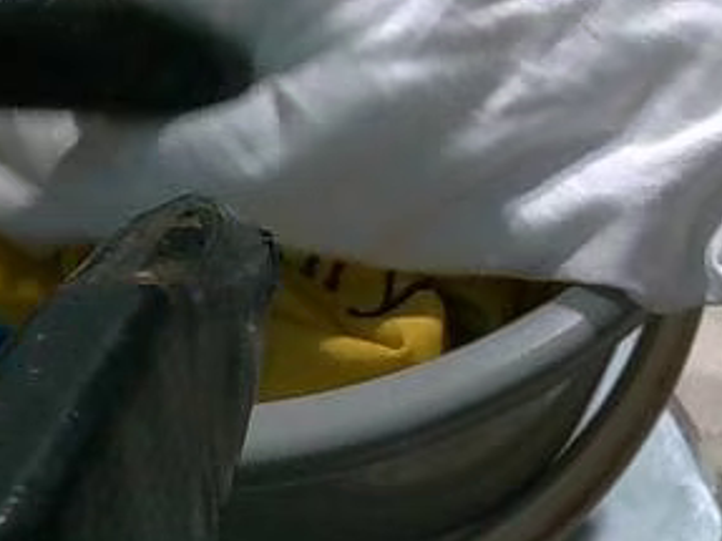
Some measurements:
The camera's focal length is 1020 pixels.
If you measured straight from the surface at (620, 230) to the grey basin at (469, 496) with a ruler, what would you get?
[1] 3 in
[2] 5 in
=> 2
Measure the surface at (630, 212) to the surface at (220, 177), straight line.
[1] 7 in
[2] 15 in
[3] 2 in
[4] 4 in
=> 4
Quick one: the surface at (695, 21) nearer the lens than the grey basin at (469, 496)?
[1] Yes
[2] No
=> 1
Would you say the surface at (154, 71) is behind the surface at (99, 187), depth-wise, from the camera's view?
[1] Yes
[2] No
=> 2
